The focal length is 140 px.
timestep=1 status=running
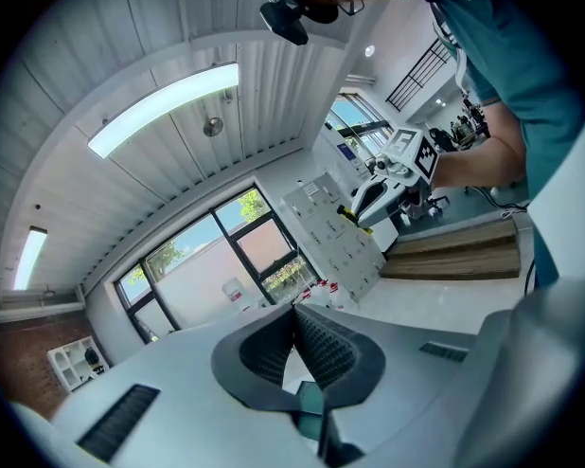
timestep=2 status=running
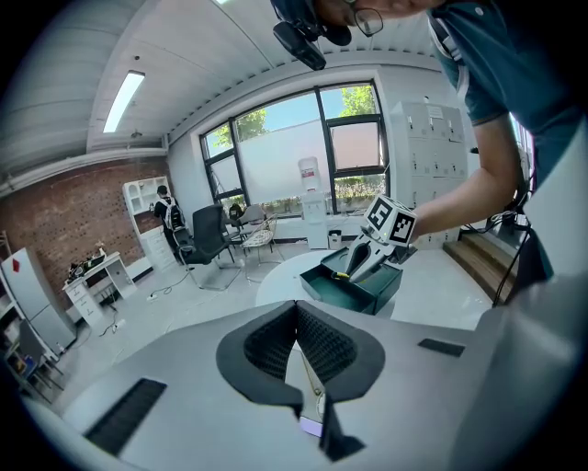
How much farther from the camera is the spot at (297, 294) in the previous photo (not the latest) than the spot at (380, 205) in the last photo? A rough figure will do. 274 cm
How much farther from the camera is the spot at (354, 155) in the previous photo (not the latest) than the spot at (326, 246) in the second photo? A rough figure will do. 110 cm
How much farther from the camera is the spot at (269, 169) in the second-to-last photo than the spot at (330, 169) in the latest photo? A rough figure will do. 40 cm
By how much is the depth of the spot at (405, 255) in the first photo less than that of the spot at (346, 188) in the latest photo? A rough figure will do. 52 cm
